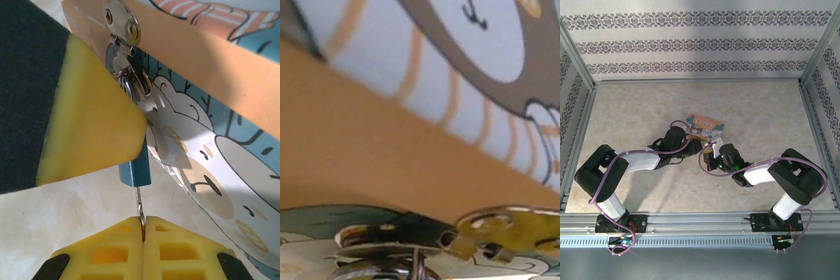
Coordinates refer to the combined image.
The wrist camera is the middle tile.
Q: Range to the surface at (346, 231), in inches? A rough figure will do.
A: approximately 3 in
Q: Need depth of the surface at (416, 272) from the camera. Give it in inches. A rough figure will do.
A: approximately 3 in
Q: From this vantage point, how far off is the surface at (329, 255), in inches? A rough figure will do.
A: approximately 3 in
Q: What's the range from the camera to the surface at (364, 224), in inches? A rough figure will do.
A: approximately 3 in
